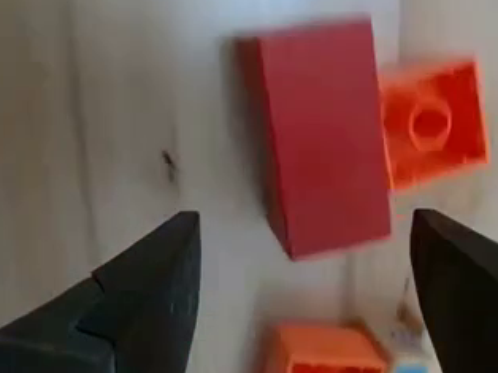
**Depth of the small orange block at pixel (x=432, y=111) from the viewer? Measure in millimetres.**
The small orange block at pixel (x=432, y=111) sits about 144mm away.

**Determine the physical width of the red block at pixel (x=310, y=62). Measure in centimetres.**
It measures about 2.9cm.

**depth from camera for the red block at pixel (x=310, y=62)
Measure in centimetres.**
I'd say 12.5cm.

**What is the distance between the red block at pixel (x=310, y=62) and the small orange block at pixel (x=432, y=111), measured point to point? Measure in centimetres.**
Straight line: 4.2cm.

